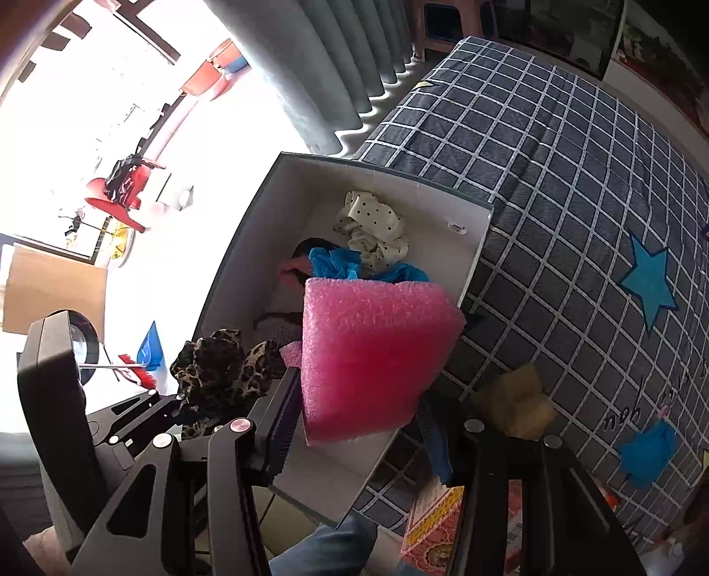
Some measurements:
From the viewpoint of this photo, the pink foam sponge at (372, 354) is 76 millimetres away.
Compared with the dark checked bedspread at (553, 177), the point at (373, 141) is farther from the lens by 78 millimetres.
Between the point at (339, 231) and the point at (364, 71), the one lying at greater depth is the point at (364, 71).
The extra depth of the point at (536, 302) over the point at (512, 382) is 33 millimetres.
Taking depth into account, the point at (536, 302) and the dark checked bedspread at (553, 177) are 160 millimetres apart.
The point at (208, 150) has a depth from the camera of 1260 millimetres.
Measured from the camera, the point at (277, 106) is 1151 millimetres away.
